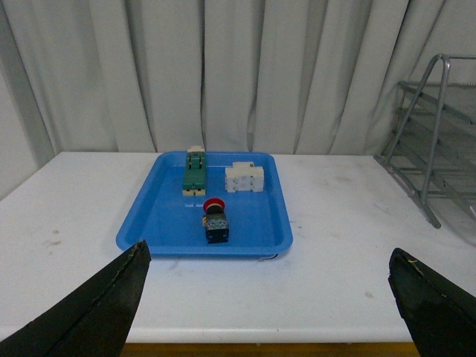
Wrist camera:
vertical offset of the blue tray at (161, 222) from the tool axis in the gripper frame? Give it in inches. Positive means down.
9.8
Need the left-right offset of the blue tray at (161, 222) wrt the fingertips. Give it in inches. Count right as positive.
-5.6
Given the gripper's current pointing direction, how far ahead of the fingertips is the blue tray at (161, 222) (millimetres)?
336
